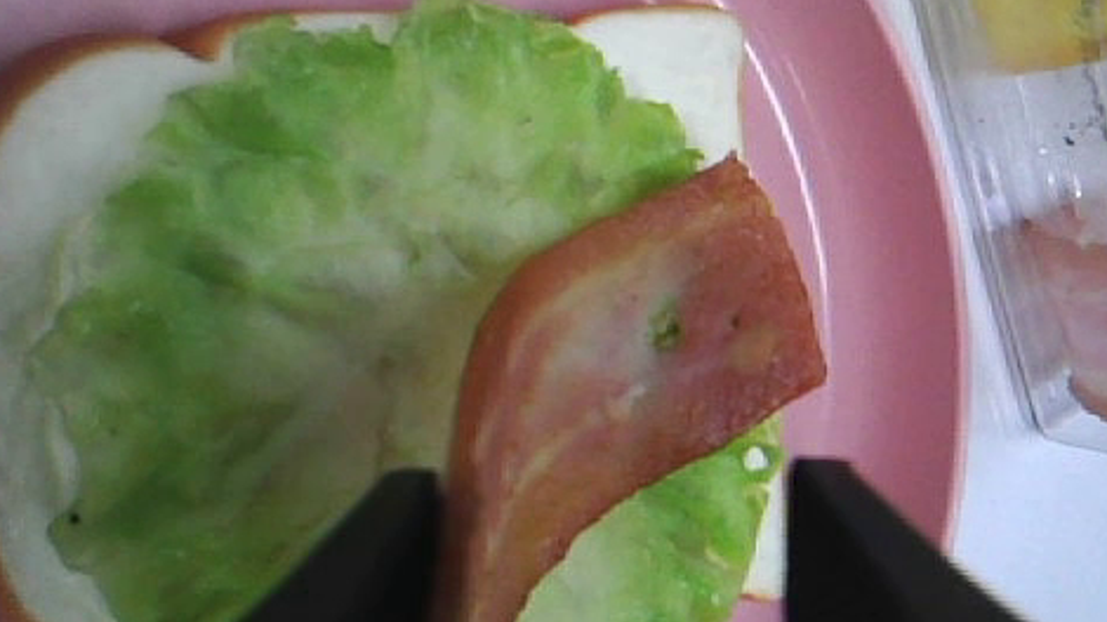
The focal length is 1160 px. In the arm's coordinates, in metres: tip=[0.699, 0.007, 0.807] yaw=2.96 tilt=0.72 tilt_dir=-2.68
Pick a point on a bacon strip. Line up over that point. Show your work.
Bacon strip: pixel (644, 340)
Going straight down, the gripper lands at: (393, 480)
Error right in the image ≈ 0.038 m
Error up in the image ≈ 0.019 m
Image right, in the arm's axes = (cos(yaw), sin(yaw)) = (cos(2.96), sin(2.96)) = (-0.984, 0.181)
Image up, in the arm's axes = (-sin(yaw), cos(yaw)) = (-0.181, -0.984)
Move = error right × image right + error up × image up = 0.038 × (-0.984, 0.181) + 0.019 × (-0.181, -0.984) = (-0.041, -0.012) m
Goal = tip + move = (0.699, 0.007) + (-0.041, -0.012) = (0.658, -0.005) m
Length of the move = √((-0.041)² + (-0.012)²) = 0.043 m
Lined up already (within 0.02 m)? 0.043 ≥ 0.02, so no
